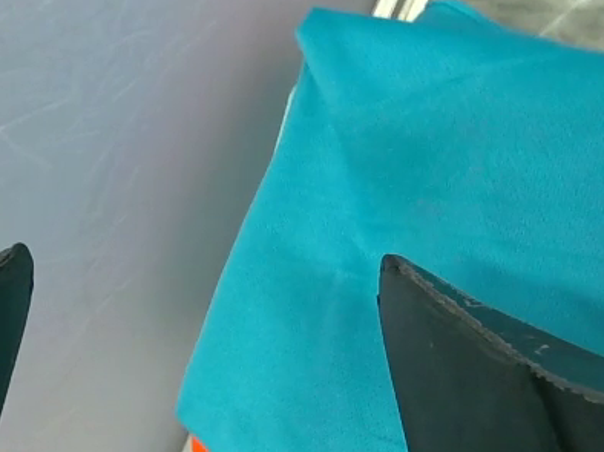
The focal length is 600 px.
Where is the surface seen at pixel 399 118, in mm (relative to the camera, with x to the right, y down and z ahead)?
(35, -39, 221)

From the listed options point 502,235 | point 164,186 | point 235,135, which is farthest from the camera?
point 235,135

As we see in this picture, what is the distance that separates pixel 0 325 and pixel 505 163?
0.161 metres

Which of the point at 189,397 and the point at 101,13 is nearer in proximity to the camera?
the point at 101,13

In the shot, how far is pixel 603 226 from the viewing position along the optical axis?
19.1cm

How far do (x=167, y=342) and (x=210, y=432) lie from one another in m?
0.105

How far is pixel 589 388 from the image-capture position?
74 mm

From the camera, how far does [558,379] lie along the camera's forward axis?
78 millimetres

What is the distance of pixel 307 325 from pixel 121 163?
106mm

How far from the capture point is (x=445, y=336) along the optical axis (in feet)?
0.356

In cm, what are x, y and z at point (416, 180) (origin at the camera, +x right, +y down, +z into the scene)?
(4.0, -1.7, 22.1)

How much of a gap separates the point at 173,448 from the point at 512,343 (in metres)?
0.372

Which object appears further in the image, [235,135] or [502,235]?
[235,135]

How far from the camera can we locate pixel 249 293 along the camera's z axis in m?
0.246

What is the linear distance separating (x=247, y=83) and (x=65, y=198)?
0.346 feet

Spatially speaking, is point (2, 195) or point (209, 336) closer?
point (2, 195)

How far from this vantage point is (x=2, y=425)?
0.282 m

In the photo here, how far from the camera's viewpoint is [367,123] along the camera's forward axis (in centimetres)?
22.5

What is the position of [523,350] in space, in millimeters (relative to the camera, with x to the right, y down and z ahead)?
(32, 18, 92)

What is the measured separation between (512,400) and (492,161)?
13.7 centimetres

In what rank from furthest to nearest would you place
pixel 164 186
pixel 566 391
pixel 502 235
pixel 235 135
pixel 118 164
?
pixel 235 135
pixel 164 186
pixel 118 164
pixel 502 235
pixel 566 391

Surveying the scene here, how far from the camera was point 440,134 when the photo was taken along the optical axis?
216mm

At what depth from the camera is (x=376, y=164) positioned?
226mm
